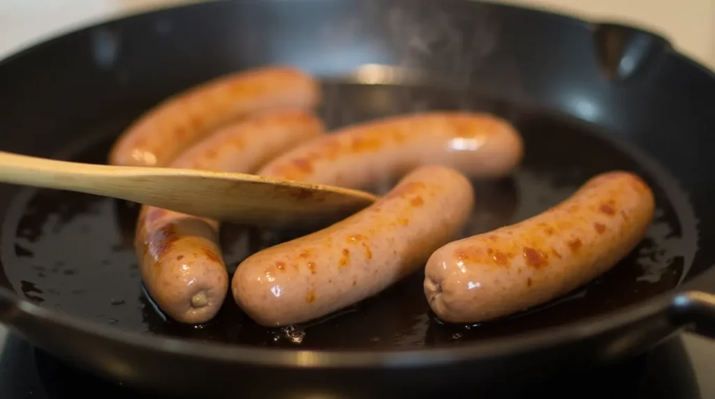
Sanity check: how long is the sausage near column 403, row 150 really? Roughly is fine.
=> End to end, the sausage near column 403, row 150 spans about 0.11 m.
